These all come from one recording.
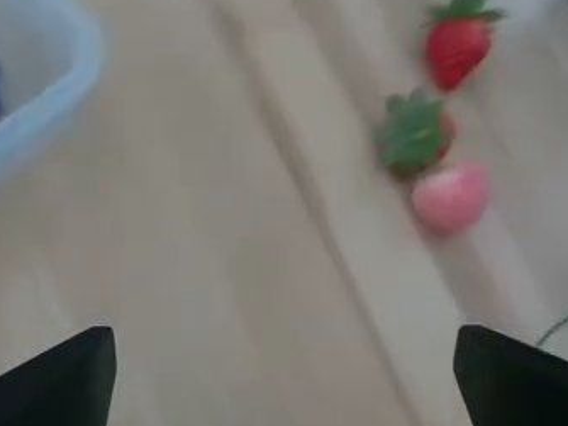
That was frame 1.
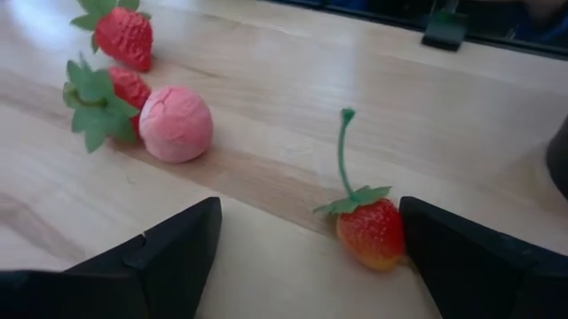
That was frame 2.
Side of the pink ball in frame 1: right.
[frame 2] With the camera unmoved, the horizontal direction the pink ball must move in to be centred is right.
